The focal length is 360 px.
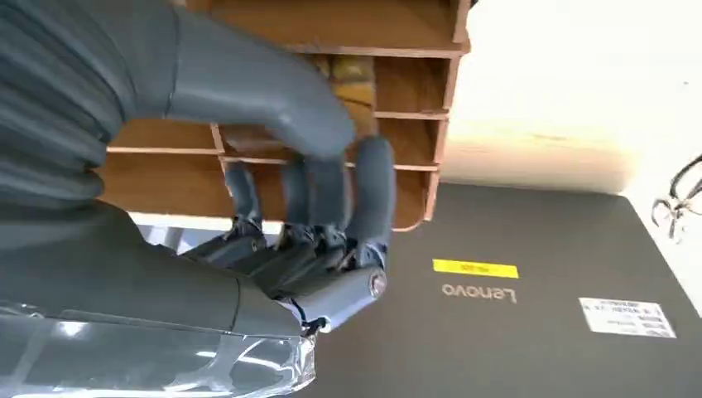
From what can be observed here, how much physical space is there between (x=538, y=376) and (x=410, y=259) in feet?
0.43

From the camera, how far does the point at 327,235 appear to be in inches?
6.10

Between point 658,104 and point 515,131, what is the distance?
100mm

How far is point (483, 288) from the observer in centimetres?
30.6

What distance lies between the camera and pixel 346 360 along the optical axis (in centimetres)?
26.4

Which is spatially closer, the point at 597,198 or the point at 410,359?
the point at 410,359

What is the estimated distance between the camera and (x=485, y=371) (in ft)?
0.85

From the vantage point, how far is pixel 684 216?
0.40 m

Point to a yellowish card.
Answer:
(353, 79)

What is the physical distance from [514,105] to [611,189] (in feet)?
0.61

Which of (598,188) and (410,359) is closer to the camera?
(410,359)

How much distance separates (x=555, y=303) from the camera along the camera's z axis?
29.8 centimetres

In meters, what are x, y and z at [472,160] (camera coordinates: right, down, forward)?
(0.122, -0.042, 0.360)

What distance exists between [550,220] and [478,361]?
17.4cm

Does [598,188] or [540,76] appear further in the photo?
[598,188]

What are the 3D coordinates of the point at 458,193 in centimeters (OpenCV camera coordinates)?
(11.5, -0.9, 38.6)

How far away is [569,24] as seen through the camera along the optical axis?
218 mm

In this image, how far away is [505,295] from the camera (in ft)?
0.99
